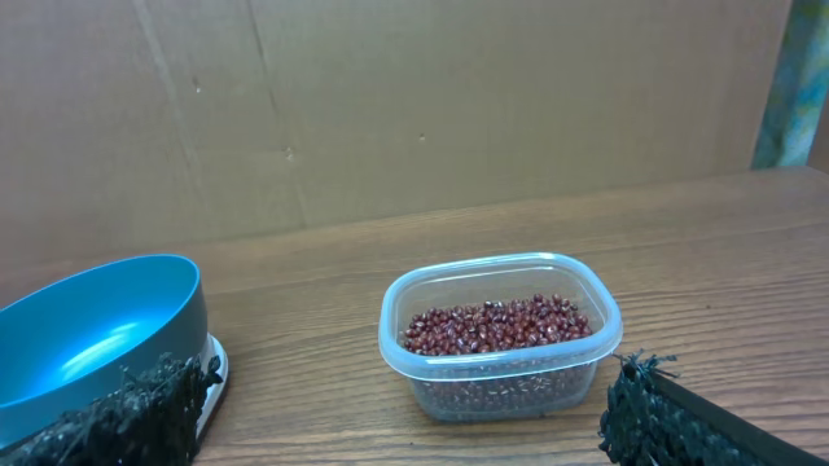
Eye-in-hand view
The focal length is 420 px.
distance gripper fingertips→the blue bowl @ <119, 315>? Answer in cm. A rough figure will do. Leave out the unit.
Answer: 38
